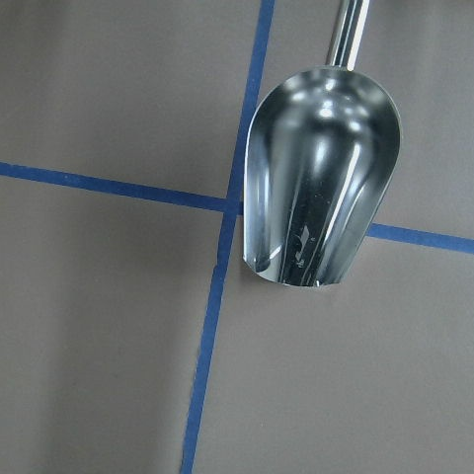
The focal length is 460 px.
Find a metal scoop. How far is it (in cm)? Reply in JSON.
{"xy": [324, 145], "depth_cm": 29.6}
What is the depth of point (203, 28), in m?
0.339
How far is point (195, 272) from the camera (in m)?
0.339
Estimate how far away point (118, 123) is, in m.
0.343
